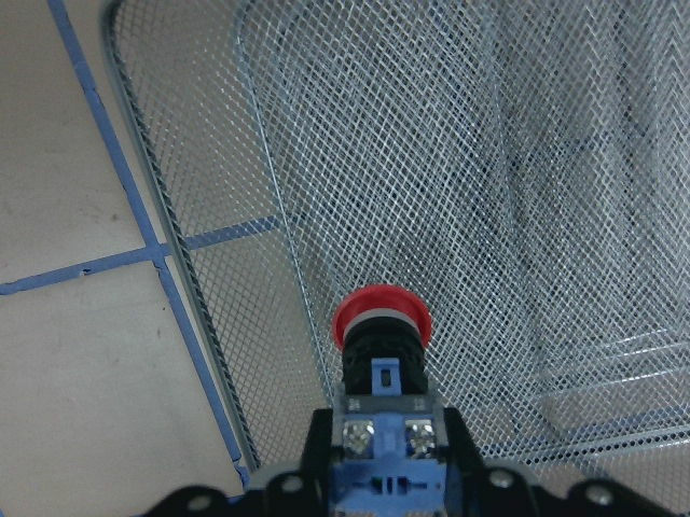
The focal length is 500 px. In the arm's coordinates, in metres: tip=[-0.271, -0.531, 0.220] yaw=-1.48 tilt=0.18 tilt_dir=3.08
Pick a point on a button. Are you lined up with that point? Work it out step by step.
Button: pixel (380, 324)
Spot straight below the gripper: (371, 259)
Offset right in the picture ≈ -0.001 m
Offset up in the picture ≈ 0.026 m, ignoring height (the point only appears below the landing spot because of the viewpoint)
Picture right, in the arm's axes = (cos(yaw), sin(yaw)) = (cos(-1.48), sin(-1.48)) = (0.091, -0.996)
Picture up, in the arm's axes = (-sin(yaw), cos(yaw)) = (0.996, 0.091)
Move = offset right × picture right + offset up × picture up = -0.001 × (0.091, -0.996) + 0.026 × (0.996, 0.091) = (0.026, 0.003) m
New position = tip + move = (-0.271, -0.531) + (0.026, 0.003) = (-0.245, -0.528) m
Distance to move = √(0.026² + 0.003²) = 0.026 m
Lined up (within 0.02 m)? 0.026 ≥ 0.02, so no
